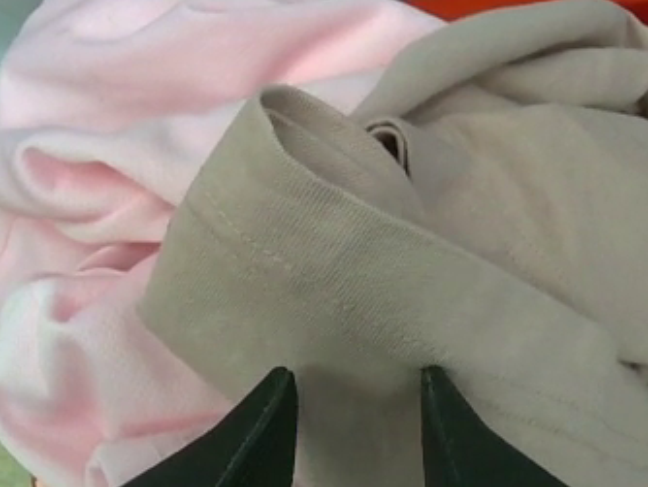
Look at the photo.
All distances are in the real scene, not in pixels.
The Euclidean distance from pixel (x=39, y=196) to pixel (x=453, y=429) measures 0.126 m.
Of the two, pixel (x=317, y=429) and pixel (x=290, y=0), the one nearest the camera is pixel (x=317, y=429).
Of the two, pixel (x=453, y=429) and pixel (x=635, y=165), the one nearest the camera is pixel (x=453, y=429).
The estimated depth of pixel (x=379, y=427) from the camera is 0.153 m.
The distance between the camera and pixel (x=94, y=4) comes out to 0.250 m.
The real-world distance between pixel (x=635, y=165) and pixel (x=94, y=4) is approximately 0.172 m.
